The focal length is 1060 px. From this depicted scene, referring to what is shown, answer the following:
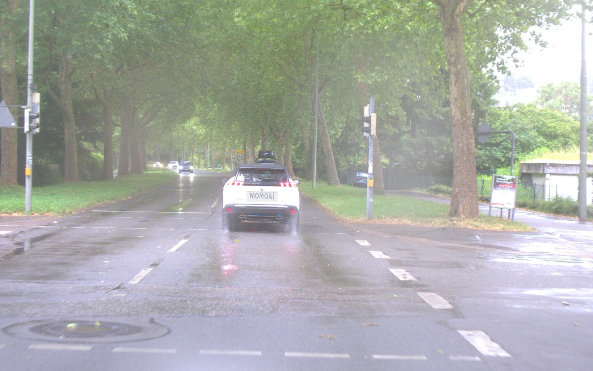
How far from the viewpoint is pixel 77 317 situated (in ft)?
34.1

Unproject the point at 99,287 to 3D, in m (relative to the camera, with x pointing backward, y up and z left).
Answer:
(-12.88, -1.28, 2.37)

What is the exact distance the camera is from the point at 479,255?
19803mm

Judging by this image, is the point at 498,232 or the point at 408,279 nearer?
the point at 408,279

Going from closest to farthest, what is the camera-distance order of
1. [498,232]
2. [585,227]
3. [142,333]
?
[142,333]
[498,232]
[585,227]

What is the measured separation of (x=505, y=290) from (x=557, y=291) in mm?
746

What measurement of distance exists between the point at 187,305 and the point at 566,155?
174 ft

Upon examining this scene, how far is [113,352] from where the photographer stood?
8.61 metres

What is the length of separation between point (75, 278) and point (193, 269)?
1.99 meters

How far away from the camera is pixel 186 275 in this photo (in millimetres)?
14053

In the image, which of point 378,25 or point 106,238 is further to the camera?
point 378,25

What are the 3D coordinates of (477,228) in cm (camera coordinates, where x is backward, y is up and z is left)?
(-2653, -115, -457)

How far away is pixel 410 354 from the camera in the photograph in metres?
9.01

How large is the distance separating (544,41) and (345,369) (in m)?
26.3

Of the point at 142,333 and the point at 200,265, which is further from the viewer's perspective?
the point at 200,265

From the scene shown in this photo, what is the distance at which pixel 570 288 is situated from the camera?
569 inches

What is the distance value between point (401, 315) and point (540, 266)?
741 cm

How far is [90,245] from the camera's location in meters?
19.0

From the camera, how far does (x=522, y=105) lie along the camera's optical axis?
74.4 metres

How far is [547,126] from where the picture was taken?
74.2 meters

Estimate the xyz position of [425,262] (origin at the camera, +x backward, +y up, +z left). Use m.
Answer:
(-17.82, -1.34, -2.20)

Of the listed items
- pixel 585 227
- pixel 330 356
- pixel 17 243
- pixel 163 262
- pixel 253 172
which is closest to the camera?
pixel 330 356

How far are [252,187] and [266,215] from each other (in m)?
0.67
